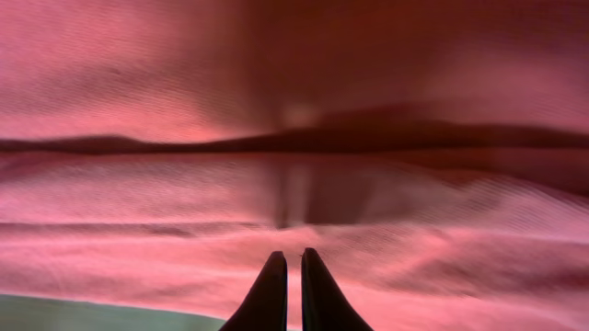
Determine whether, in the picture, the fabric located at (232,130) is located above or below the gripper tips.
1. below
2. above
2
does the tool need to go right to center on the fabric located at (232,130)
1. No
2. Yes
1
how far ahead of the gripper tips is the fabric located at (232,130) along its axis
1.0 centimetres
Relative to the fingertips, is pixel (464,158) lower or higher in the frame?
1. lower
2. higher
2
